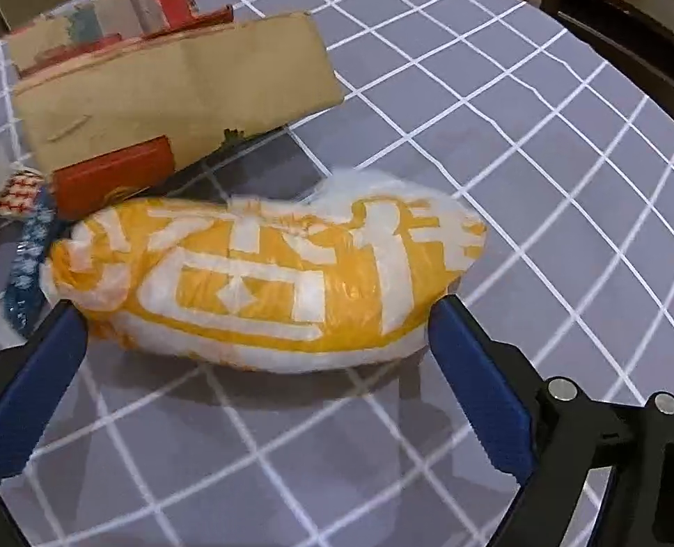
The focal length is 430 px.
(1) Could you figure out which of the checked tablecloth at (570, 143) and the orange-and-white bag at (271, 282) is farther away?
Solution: checked tablecloth
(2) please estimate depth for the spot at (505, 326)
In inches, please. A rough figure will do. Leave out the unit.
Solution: 6
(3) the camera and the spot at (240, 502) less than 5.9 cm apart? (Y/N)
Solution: N
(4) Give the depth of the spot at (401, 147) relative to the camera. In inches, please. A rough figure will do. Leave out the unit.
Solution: 7
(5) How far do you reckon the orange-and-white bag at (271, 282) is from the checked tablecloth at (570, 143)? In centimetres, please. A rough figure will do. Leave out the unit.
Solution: 16
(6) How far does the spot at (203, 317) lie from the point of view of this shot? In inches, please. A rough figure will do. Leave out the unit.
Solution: 4
